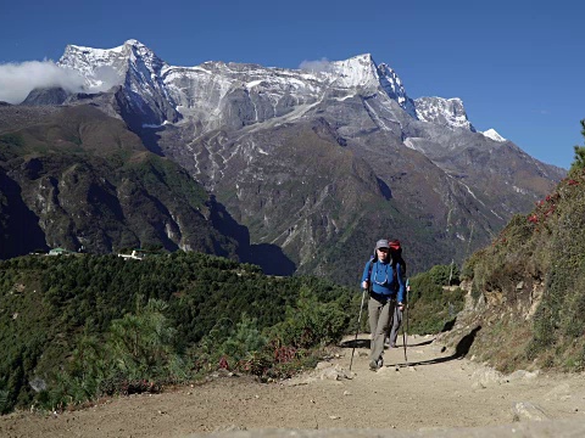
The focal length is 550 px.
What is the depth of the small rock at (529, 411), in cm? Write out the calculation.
Edge pixels: (514, 413), (547, 415)
Physical size ≈ 36.9 cm
Size in the image = √((547 − 514)² + (415 − 413)²) = 33 px
Distance from the camera = focal length × physical size / size in the image = 550 × 36.9 / 33 = 615.0 cm
